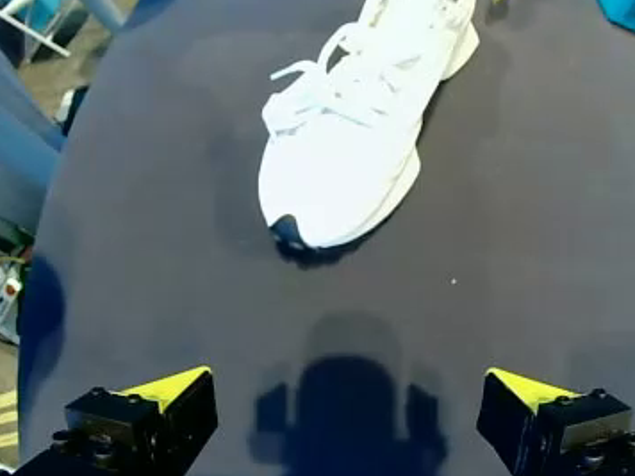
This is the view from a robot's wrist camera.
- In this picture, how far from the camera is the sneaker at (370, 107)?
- Depth: 8.9 inches.
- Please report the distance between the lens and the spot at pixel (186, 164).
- The camera is 12.3 inches from the spot at pixel (186, 164).
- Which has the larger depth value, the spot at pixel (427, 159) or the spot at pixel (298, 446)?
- I'd go with the spot at pixel (427, 159).
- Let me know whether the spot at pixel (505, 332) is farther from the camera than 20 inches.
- no
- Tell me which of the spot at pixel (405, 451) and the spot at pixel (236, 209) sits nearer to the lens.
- Going with the spot at pixel (405, 451).
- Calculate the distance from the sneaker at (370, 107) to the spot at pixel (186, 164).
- Somewhere around 6.8 inches.
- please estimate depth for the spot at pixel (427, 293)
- The depth is 10.3 inches.
